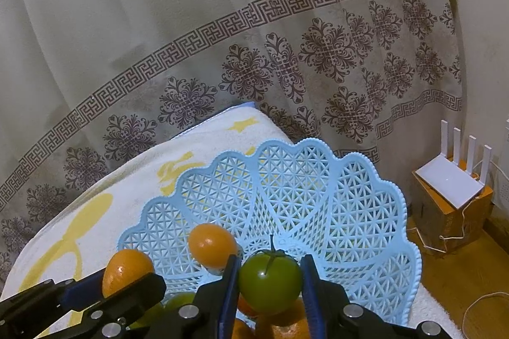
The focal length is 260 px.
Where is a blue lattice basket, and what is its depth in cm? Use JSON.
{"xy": [325, 206], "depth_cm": 18.9}
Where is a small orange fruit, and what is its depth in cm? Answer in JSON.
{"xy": [127, 265], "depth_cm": 13.6}
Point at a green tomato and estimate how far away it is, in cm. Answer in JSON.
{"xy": [270, 278], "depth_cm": 10.5}
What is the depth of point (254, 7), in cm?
37.1
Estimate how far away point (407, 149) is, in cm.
77.2
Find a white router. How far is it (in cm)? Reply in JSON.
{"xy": [456, 183], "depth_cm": 68.4}
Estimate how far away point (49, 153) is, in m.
0.458
